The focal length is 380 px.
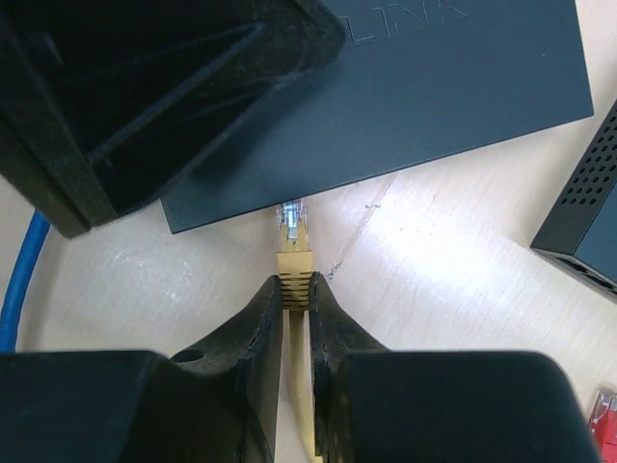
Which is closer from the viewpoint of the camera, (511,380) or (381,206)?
(511,380)

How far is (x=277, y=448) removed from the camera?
16.6 centimetres

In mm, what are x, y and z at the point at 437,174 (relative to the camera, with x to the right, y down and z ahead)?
(54, -26, 162)

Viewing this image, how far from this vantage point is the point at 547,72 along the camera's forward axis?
0.137 meters

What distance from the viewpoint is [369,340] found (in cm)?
8.4

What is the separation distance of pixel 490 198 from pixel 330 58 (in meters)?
0.097

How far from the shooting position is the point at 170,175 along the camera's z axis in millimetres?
87

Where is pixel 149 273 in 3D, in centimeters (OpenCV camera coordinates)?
(-6.5, 1.6, 15.3)

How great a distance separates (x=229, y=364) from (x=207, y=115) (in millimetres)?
60

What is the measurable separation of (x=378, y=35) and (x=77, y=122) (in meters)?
0.104

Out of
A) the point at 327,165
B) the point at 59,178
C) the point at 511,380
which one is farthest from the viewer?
the point at 327,165

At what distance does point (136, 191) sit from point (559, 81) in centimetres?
14.7

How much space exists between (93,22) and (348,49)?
0.088m

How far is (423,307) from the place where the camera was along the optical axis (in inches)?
6.58

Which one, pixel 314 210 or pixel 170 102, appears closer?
pixel 170 102

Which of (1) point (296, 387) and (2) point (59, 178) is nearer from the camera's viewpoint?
(2) point (59, 178)

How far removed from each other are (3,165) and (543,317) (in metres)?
0.199

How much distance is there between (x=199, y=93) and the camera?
87 mm

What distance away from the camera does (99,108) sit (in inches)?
2.62

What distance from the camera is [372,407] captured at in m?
0.031

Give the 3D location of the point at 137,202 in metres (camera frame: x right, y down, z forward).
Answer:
(-0.037, -0.007, 0.081)

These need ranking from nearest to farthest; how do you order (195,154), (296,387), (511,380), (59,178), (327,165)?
(511,380)
(59,178)
(195,154)
(327,165)
(296,387)

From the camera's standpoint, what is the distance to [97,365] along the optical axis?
0.034 metres

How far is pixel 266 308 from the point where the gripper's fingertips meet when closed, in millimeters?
43

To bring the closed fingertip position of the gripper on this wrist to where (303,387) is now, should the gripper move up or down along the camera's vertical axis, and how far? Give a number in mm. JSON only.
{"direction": "down", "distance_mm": 43}

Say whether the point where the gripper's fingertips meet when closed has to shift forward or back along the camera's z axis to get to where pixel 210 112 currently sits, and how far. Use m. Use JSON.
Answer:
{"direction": "back", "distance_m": 0.055}

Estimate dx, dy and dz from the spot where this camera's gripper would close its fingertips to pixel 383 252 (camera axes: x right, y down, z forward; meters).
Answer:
(0.036, -0.012, 0.014)
